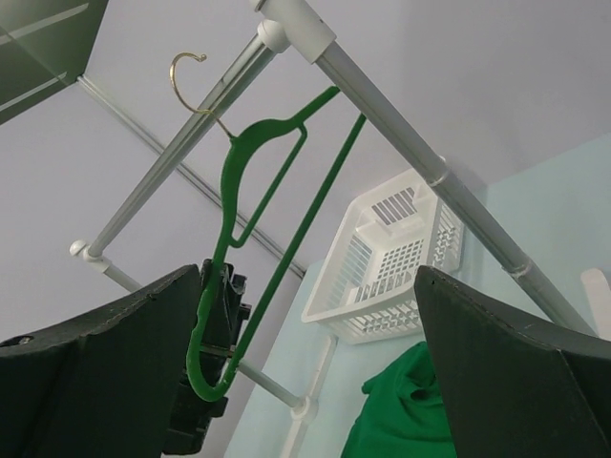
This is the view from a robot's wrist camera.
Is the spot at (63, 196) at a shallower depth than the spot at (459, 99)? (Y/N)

N

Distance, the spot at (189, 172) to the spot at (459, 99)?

84.7 centimeters

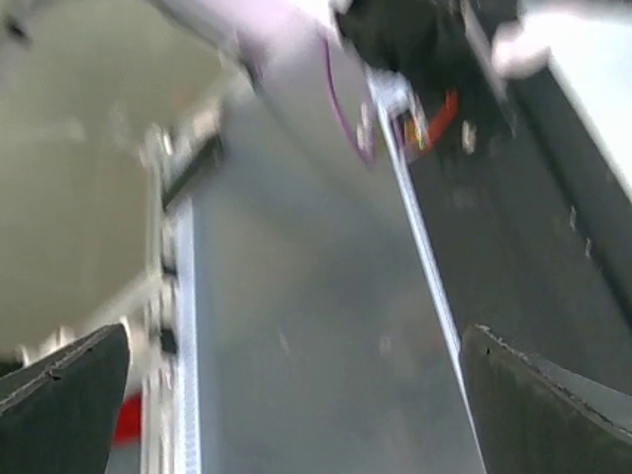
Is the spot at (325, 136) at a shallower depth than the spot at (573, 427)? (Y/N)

N

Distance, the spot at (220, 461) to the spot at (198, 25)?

59.6 centimeters

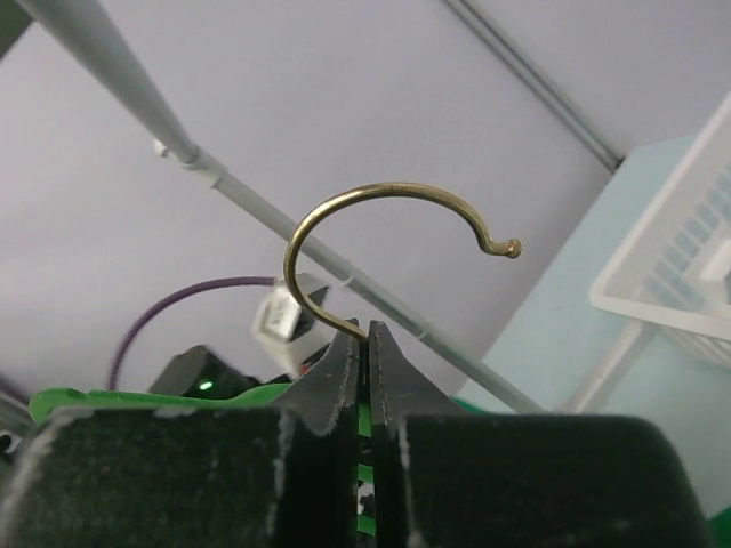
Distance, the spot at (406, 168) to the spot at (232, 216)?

32.9 centimeters

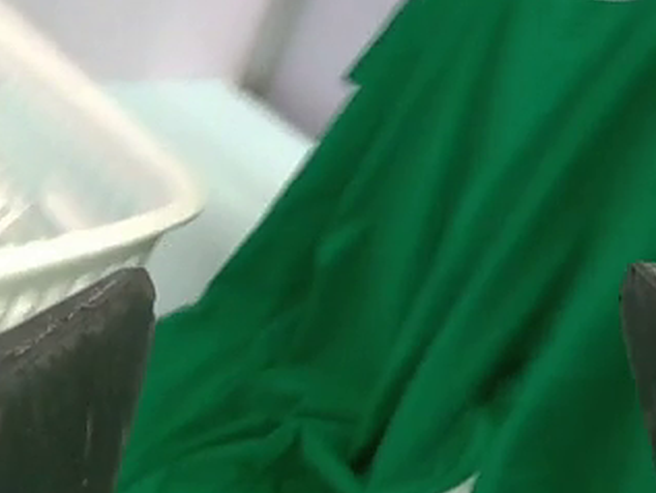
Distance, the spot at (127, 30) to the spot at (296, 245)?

47.5 centimeters

